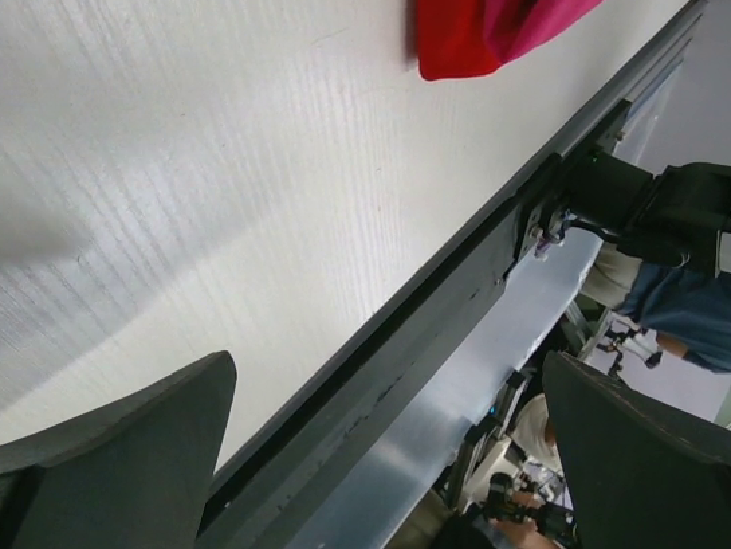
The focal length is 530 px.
<question>Looking at the image, how far left or right of the fingertips is the magenta cloth seen at (530, 6) (centimeters)?</question>
<answer>right: 4.8 centimetres</answer>
<question>What is the remaining forward travel for the fingers to reach the magenta cloth seen at (530, 6) (centimeters)?</question>
<answer>roughly 10.8 centimetres</answer>
